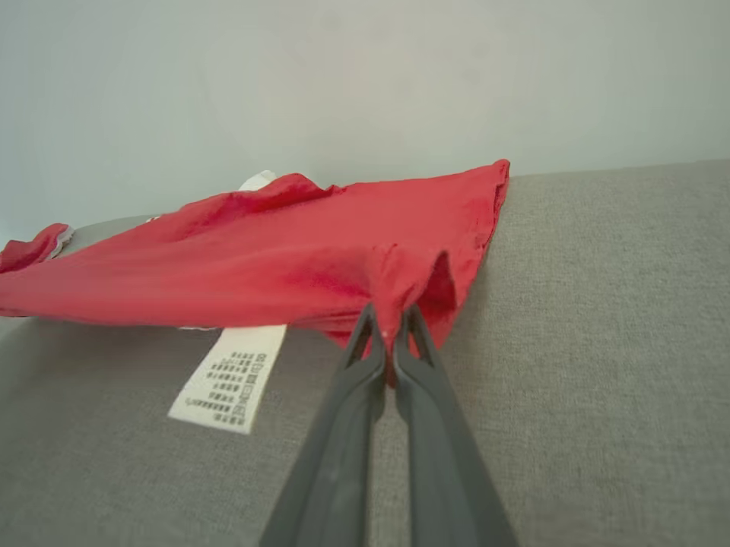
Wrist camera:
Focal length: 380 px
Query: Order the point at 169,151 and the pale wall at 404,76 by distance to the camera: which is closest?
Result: pale wall at 404,76
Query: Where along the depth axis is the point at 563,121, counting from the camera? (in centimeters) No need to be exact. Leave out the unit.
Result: 43
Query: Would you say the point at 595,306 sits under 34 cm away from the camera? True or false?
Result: true
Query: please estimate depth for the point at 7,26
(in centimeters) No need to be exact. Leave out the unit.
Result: 63
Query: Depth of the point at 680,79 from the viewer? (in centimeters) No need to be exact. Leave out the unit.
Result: 36
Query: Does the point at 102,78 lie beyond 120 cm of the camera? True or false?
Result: false
